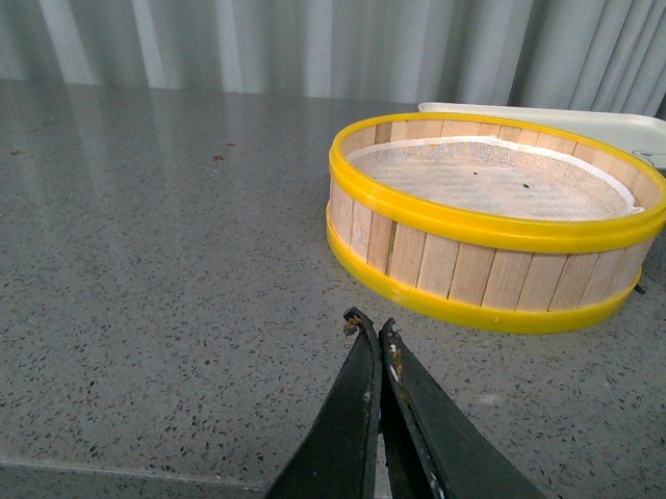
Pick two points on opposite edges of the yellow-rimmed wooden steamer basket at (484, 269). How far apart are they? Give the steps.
Real span ≈ 18.4 cm
Edges: (330, 196), (648, 249)
Span in pixels = √((648 - 330)² + (249 - 196)²) = 322 px
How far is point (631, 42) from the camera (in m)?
0.630
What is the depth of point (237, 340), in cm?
21.4
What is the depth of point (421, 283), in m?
0.229
